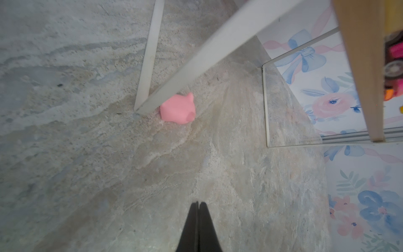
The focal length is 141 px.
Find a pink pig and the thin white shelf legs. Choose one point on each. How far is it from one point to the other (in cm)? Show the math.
Pink pig: at (177, 110), depth ≈ 15.1 cm
Thin white shelf legs: at (150, 54), depth ≈ 16.7 cm
Offset across the image ≈ 7.2 cm
Depth offset = 16.7 - 15.1 = 1.6 cm
Straight-line distance = √(offset across the image² + depth offset²) = √(7.2² + 1.6²) = 7.4 cm
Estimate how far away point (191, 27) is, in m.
0.224
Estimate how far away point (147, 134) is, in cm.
15.1
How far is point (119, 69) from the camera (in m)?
0.144
